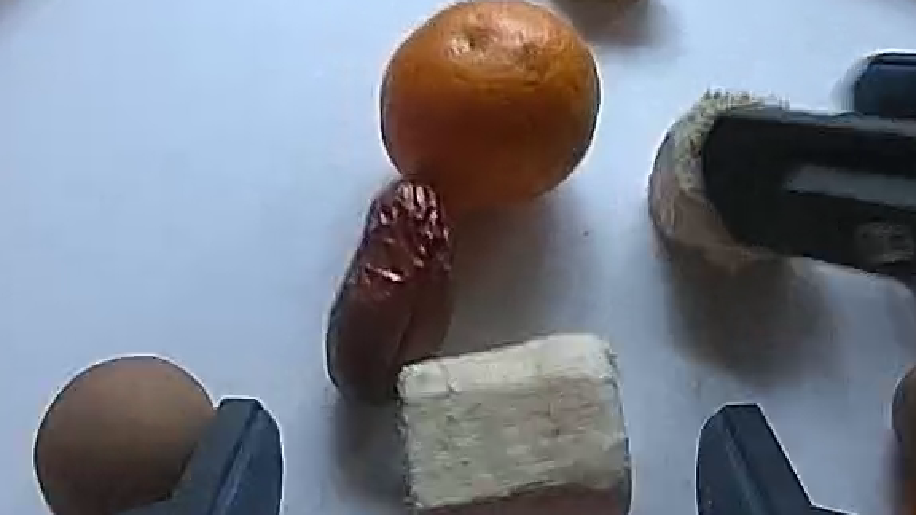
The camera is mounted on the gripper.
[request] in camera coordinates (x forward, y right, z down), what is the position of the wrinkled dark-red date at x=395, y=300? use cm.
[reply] (13.1, -1.2, 1.4)
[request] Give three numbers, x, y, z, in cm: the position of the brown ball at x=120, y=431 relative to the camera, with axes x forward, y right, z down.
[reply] (11.6, -4.6, 3.0)
